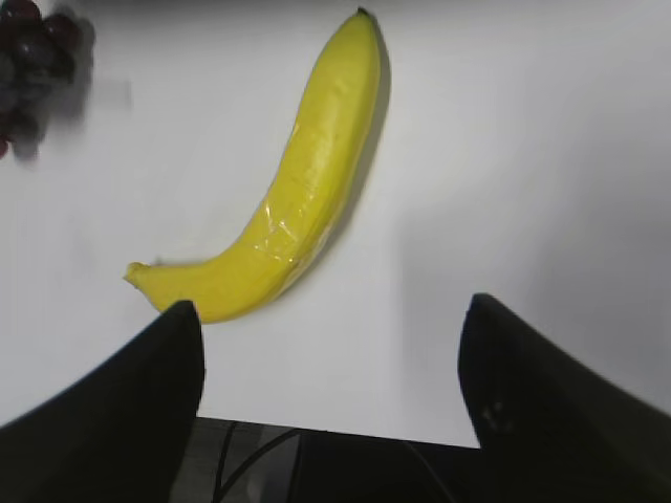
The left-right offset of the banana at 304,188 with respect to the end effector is 0.011 m left.
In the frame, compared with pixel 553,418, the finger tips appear higher.
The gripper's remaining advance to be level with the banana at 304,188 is 0.121 m.
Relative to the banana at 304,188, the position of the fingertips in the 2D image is lower.
